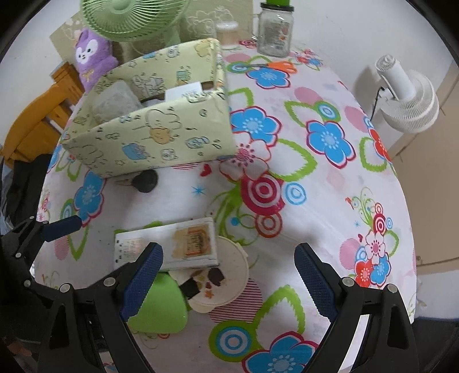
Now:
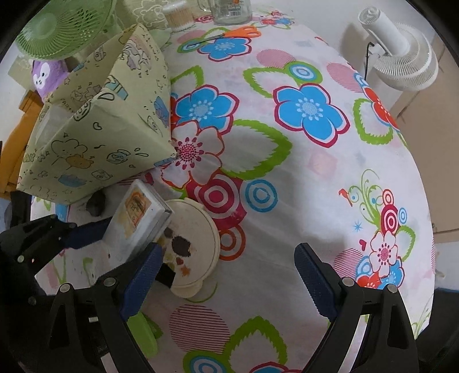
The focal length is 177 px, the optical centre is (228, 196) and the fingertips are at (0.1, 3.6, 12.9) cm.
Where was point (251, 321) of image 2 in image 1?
[281, 289]
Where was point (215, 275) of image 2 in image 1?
[257, 248]
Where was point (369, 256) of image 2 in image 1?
[364, 247]
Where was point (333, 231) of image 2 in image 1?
[340, 225]
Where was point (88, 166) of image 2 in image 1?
[165, 142]
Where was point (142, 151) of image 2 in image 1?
[219, 143]
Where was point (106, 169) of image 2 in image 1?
[177, 150]
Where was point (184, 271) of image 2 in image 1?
[234, 242]
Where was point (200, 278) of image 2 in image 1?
[245, 250]
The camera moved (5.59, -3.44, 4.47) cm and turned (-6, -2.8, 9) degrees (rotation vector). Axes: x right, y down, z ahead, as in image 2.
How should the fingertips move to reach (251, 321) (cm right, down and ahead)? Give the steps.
In image 1: (281, 289)
Lens distortion: too large to triangulate
Depth ≈ 11.8 cm
Right of the camera ≈ 1.9 cm
Down from the camera ≈ 10.3 cm
Offset = (right, down, depth) − fingertips = (1.9, 10.3, 11.8) − (0.1, 3.6, 12.9) = (1.8, 6.7, -1.1) cm
Between the fingers? no
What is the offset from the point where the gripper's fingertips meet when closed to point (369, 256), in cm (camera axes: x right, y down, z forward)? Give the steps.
In image 1: (364, 247)
Lens distortion: too large to triangulate
Depth ≈ 11.1 cm
Right of the camera ≈ 12.3 cm
Down from the camera ≈ 5.3 cm
Offset = (right, down, depth) − fingertips = (12.3, 5.3, 11.1) − (0.1, 3.6, 12.9) = (12.2, 1.7, -1.8) cm
Between the fingers? no
